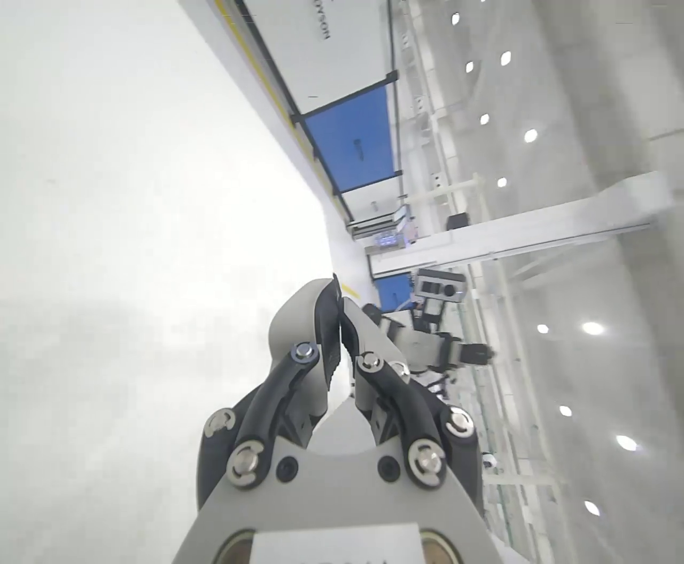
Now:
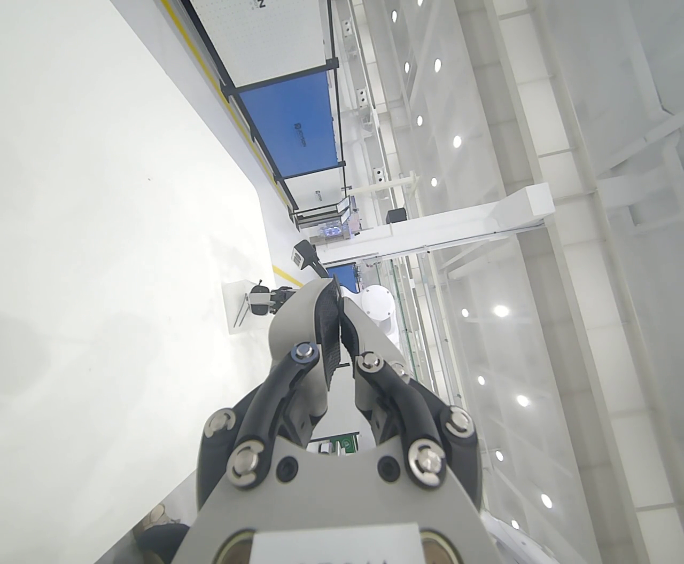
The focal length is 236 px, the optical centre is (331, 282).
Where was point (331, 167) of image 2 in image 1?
[387, 178]
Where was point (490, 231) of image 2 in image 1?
[577, 233]
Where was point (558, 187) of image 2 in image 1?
[676, 175]
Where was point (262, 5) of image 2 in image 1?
[327, 36]
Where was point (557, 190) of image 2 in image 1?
[676, 179]
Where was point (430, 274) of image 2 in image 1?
[498, 283]
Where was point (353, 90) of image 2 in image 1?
[411, 99]
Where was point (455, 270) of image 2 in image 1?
[529, 279]
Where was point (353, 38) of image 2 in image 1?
[411, 49]
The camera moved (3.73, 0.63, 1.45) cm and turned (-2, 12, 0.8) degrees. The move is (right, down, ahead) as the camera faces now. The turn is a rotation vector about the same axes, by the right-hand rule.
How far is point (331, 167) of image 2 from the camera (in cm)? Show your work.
In image 1: (387, 178)
Lens distortion: small
Without the rotation = (387, 178) rotated by (2, -12, -0.8) degrees = (336, 170)
Shift in x = 336 - 331 = 5 px, too small to triangulate
Depth ≈ 254.6 cm
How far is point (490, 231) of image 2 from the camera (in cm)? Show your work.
In image 1: (577, 233)
Lens distortion: small
Without the rotation = (577, 233) rotated by (2, -12, -0.8) degrees = (492, 231)
Shift in x = 492 - 490 = 2 px, too small to triangulate
Depth ≈ 278.7 cm
